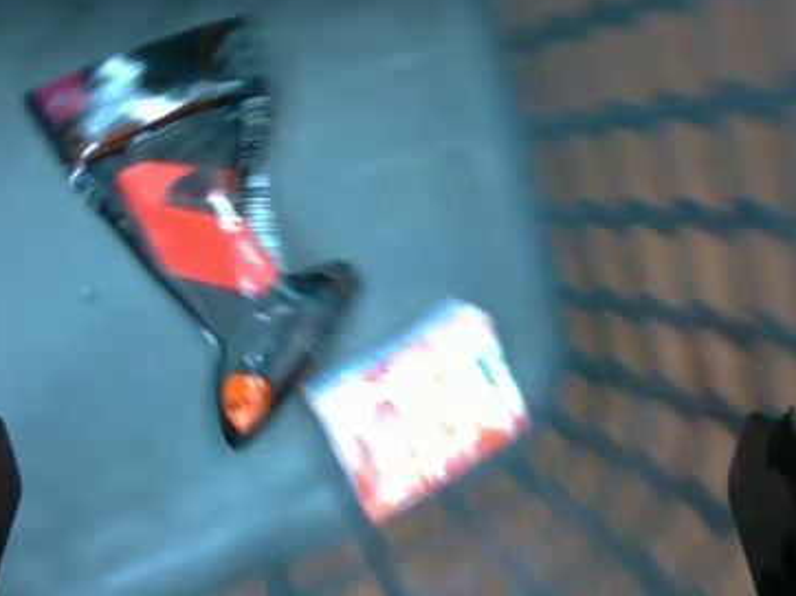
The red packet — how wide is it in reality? 0.074 metres or so.
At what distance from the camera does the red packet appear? I'd estimate 0.266 metres.
